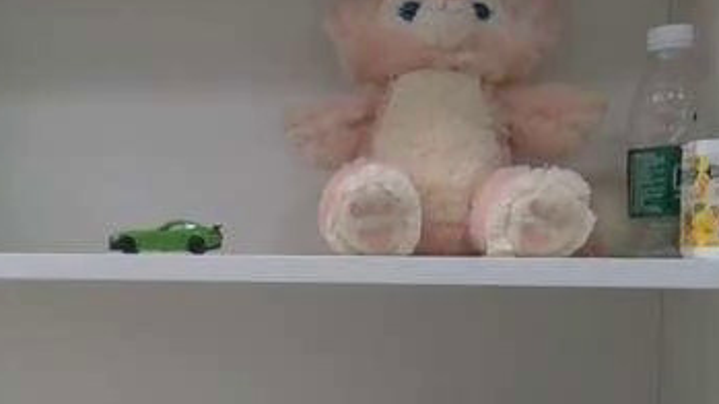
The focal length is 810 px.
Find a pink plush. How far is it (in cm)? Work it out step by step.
Location: (441, 128)
Opposite edges: (337, 97), (603, 102)
Span in pixels = sqrt((603 - 337)^2 + (102 - 97)^2) = 266 px
True span ≈ 20.6 cm
Distance from the camera = focal length * true span / span in pixels = 810 * 20.6 / 266 = 62.7 cm
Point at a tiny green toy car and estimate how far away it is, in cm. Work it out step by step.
Location: (176, 236)
Opposite edges: (112, 237), (221, 237)
Span in pixels = 221 - 112 = 109 px
True span ≈ 7.8 cm
Distance from the camera = focal length * true span / span in pixels = 810 * 7.8 / 109 = 58.0 cm
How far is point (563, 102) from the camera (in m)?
0.626
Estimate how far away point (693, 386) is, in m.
0.664
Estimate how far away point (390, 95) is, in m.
0.651
